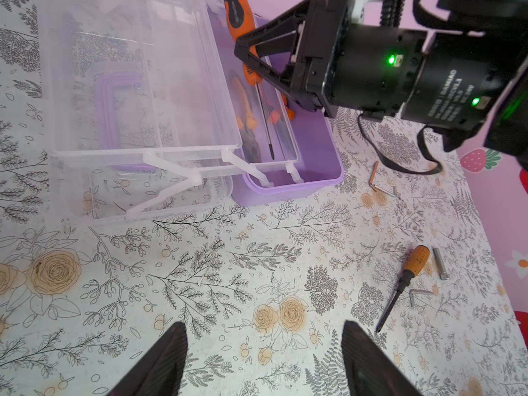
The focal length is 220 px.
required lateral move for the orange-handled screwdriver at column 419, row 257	right
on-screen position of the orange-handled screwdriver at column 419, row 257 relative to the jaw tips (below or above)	above
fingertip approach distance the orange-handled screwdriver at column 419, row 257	26.1 cm
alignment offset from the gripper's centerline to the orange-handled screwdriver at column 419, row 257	right by 28.4 cm / down by 17.5 cm
